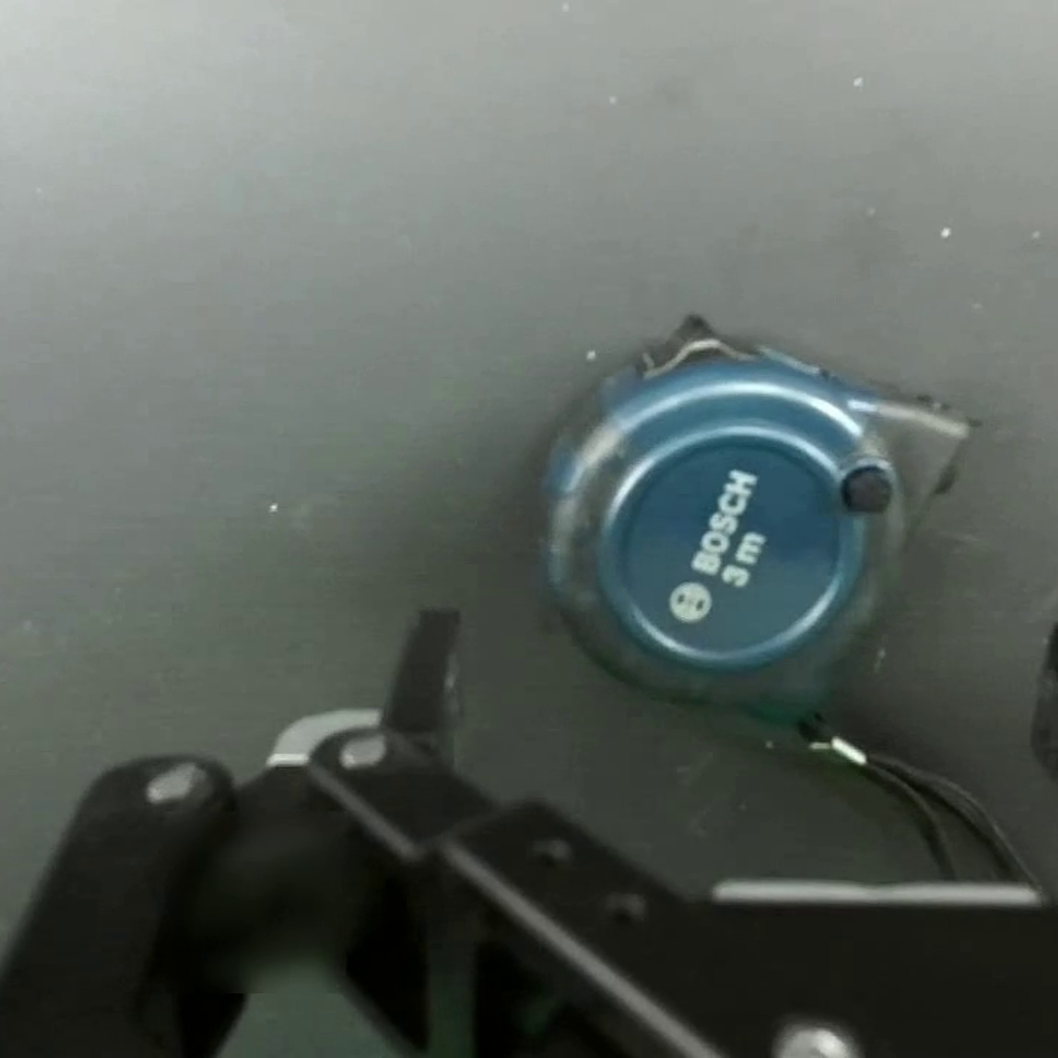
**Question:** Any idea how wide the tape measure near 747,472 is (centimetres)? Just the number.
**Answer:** 6.1

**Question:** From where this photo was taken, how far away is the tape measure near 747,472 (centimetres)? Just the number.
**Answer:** 17.3

